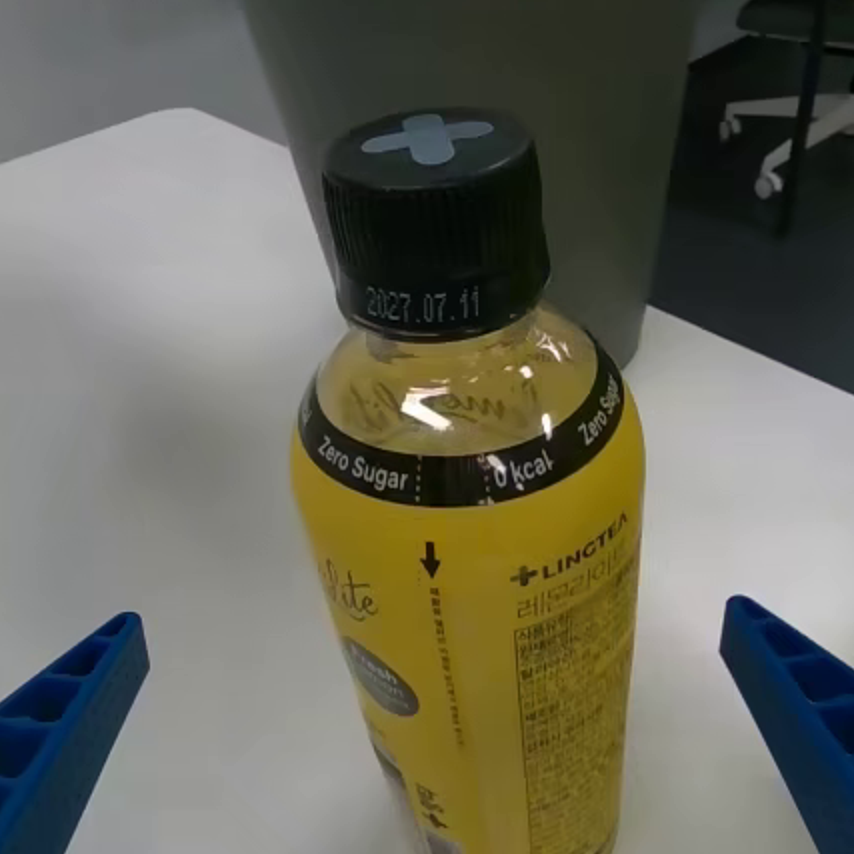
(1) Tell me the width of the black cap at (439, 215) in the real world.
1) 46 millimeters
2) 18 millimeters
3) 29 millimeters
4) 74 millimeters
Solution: 3
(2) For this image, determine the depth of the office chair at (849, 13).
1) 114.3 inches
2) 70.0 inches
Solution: 2
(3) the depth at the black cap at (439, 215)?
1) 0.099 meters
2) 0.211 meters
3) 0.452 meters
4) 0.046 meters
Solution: 1
